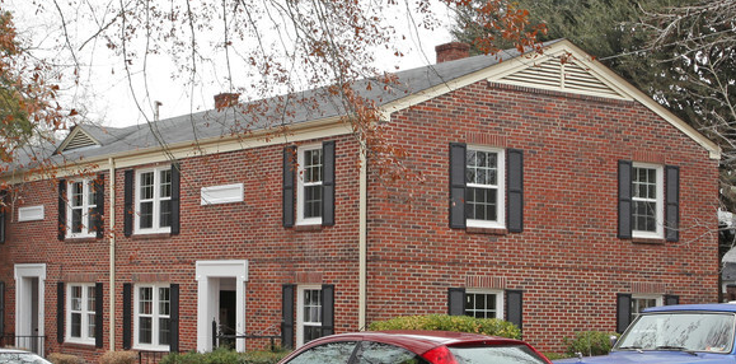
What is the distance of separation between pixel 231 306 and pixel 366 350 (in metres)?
16.6

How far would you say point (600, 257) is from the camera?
25562 mm

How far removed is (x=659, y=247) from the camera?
26.6 m

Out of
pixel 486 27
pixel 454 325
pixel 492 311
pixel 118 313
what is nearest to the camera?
pixel 486 27

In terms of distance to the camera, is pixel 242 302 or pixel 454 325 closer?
pixel 454 325

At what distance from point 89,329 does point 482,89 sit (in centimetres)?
1226

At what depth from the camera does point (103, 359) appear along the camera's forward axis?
2630cm

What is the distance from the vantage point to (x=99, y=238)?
29304 millimetres

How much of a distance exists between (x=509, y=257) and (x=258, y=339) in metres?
5.09

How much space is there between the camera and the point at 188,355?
1494 cm

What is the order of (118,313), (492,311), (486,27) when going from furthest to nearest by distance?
(118,313) → (492,311) → (486,27)

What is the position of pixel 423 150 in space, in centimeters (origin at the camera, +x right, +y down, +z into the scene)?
(99, -56, 2273)

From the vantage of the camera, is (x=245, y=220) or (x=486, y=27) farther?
(x=245, y=220)

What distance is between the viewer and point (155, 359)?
27.0 m

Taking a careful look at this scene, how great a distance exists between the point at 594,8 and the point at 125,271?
575 inches

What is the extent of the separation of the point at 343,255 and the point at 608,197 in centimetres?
627

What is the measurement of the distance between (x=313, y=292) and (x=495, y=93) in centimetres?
508

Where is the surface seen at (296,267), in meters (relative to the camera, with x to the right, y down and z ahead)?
(-1.35, 1.62, 23.62)

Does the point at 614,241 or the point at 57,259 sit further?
the point at 57,259

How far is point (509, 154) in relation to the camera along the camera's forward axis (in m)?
24.2

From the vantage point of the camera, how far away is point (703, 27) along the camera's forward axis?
34.1m

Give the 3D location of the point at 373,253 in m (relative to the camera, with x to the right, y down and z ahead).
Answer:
(0.08, 1.27, 22.12)

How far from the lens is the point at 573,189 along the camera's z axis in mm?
25209
